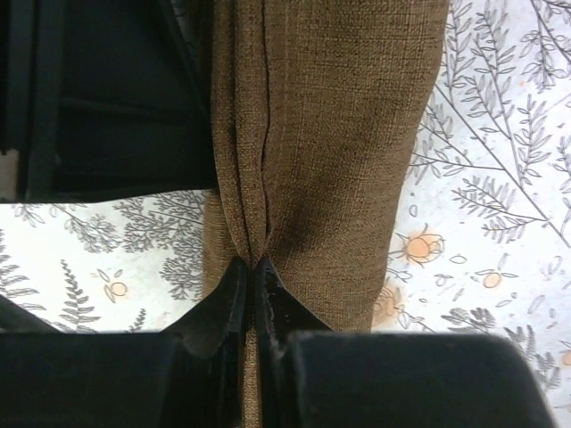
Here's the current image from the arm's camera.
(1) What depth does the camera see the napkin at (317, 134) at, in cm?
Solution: 14.0 cm
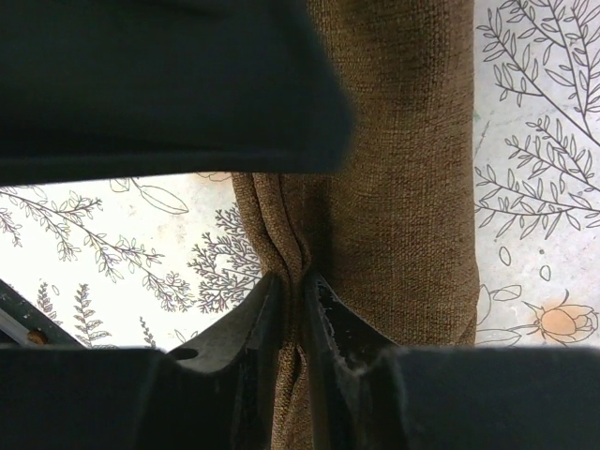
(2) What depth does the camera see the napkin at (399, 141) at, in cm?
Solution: 11.6 cm
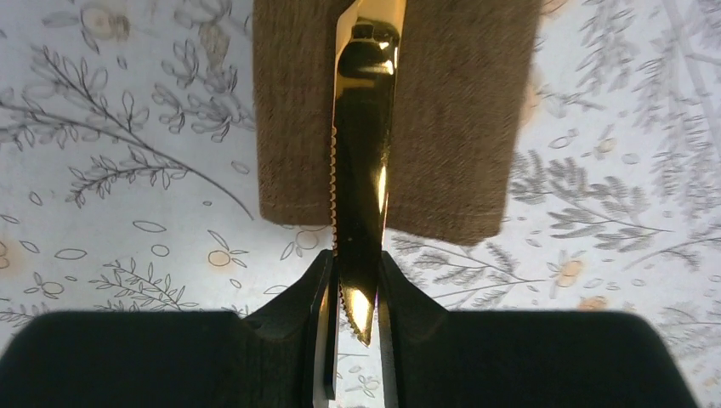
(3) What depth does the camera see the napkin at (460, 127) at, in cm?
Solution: 11.4 cm
